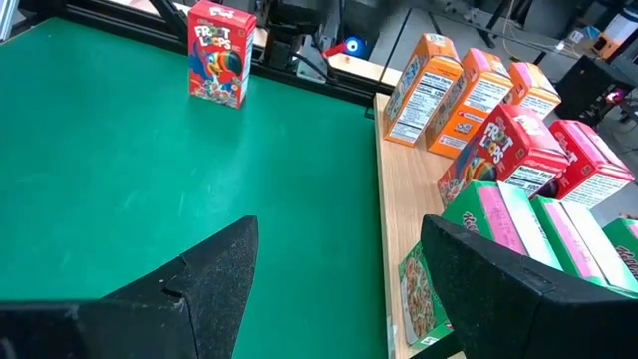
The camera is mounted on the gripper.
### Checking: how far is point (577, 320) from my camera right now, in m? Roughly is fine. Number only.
0.05

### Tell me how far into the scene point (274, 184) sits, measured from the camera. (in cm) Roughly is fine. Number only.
39

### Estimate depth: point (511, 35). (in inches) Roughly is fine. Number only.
148

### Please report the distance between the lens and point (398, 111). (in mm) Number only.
403

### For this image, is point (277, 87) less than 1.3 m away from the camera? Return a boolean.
True

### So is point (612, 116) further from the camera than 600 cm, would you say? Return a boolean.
False

